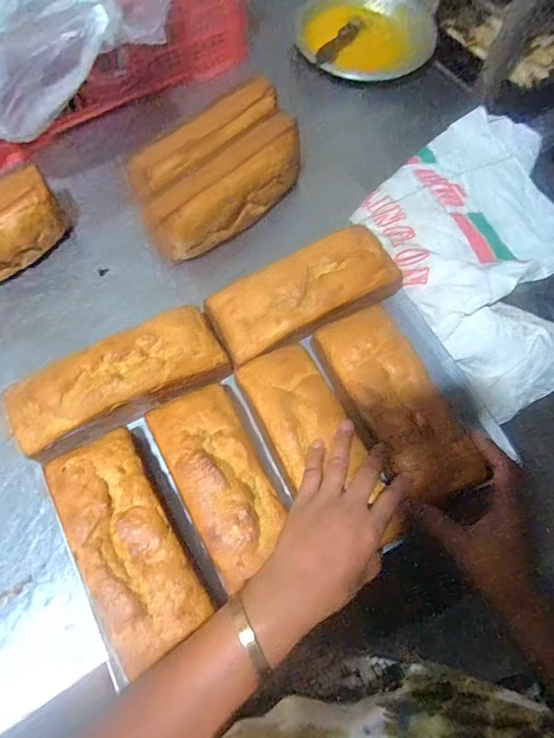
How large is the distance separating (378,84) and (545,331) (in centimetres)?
46.3

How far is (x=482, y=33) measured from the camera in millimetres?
740

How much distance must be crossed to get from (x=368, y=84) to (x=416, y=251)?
338 mm

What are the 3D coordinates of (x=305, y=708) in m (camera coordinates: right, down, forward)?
(0.017, 0.201, 0.252)

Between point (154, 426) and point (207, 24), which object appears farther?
point (207, 24)

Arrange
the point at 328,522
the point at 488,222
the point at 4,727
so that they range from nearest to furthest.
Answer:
1. the point at 328,522
2. the point at 4,727
3. the point at 488,222

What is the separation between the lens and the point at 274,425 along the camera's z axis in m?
0.413

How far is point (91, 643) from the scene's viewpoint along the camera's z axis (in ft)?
1.322

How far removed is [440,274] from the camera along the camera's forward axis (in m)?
0.530

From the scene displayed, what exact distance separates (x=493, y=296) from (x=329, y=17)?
1.833 feet

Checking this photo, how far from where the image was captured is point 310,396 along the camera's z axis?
1.409ft

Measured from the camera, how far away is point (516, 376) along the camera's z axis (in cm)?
50.9

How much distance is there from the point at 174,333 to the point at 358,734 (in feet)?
1.120

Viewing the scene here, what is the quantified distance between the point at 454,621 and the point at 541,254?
0.434 meters

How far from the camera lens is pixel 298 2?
90.1cm

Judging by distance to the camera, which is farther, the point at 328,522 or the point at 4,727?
the point at 4,727

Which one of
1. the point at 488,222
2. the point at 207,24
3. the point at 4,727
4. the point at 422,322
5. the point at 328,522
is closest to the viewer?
the point at 328,522

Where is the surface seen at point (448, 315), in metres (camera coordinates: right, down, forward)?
(0.198, -0.061, 0.520)

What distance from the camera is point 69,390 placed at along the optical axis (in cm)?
41.0

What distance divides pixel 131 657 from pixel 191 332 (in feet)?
0.946

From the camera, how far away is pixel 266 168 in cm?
53.6

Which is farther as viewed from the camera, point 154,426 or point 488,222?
point 488,222

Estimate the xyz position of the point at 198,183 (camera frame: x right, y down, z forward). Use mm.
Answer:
(-88, -204, 496)
